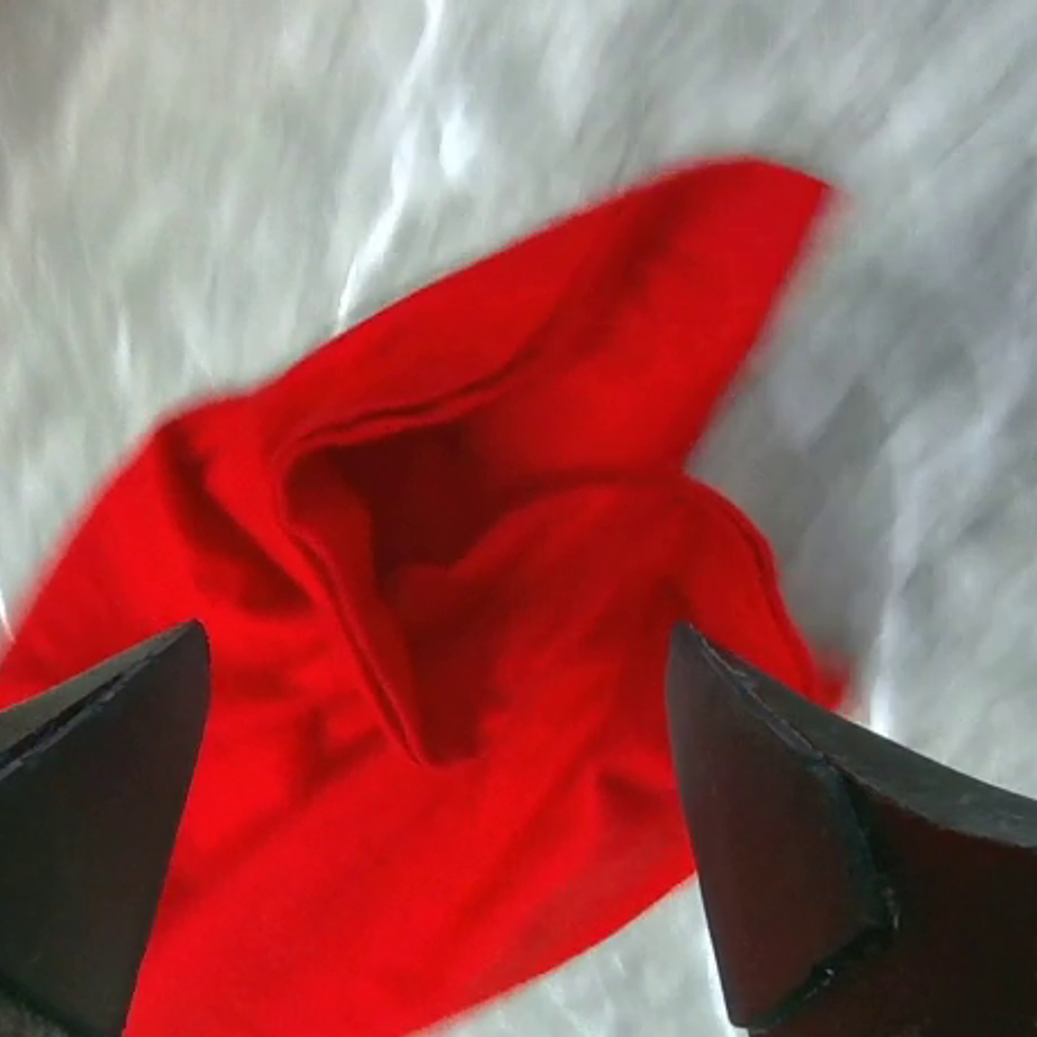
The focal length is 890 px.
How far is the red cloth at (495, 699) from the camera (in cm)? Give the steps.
Actual size ≈ 18.1 cm
Endpoints: (317, 352), (613, 929)
Size in pixels = √((613 - 317)² + (929 - 352)²) = 648 px
Distance from the camera = focal length × actual size / size in pixels = 890 × 18.1 / 648 = 24.9 cm
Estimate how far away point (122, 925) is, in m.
0.113
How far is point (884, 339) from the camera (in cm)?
19.4
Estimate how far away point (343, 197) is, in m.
0.232
